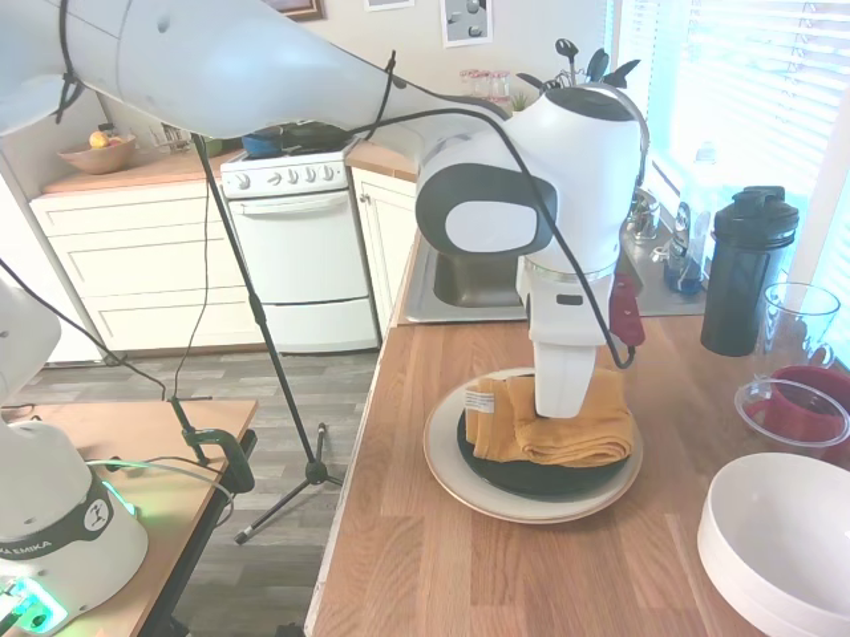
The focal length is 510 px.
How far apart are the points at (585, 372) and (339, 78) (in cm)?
32.2
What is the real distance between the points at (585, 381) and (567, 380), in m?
0.014
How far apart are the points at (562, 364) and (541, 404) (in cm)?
4.6
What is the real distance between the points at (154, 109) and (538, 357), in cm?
34.3
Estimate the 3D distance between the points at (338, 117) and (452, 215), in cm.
15.7
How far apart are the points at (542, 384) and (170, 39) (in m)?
0.369
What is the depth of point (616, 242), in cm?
43.2
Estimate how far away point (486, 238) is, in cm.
40.0
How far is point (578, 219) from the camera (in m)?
0.400
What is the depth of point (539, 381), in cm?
44.3
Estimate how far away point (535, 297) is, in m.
0.439
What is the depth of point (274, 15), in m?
0.366
